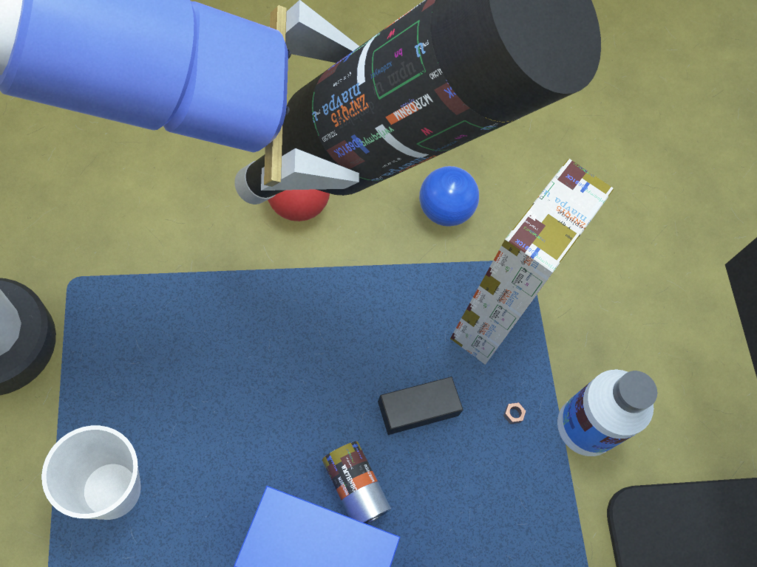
<question>Camera-to-battery seen at (356, 483) range?</question>
<answer>25.0 inches</answer>
<question>depth of the cup seen at (92, 474)</question>
<answer>25.4 inches</answer>
<question>Camera-wise, the bottle seen at (436, 85) or the box seen at (420, 405), which is closer?</question>
<answer>the bottle</answer>
<question>Kindly provide the distance between the bottle seen at (436, 85) and the battery seen at (356, 483).</question>
<answer>14.0 inches</answer>
<question>what depth is the spot at (46, 320) at</question>
<answer>26.2 inches</answer>
<question>Does the camera see the spot at (191, 170) from a shorter distance than the spot at (588, 405)?</question>
<answer>no</answer>
<question>If I'm looking through this camera, how far away is the spot at (643, 407)?</question>
<answer>23.8 inches</answer>
<question>Distance of the spot at (446, 510) from the lens?</question>
<answer>26.3 inches</answer>
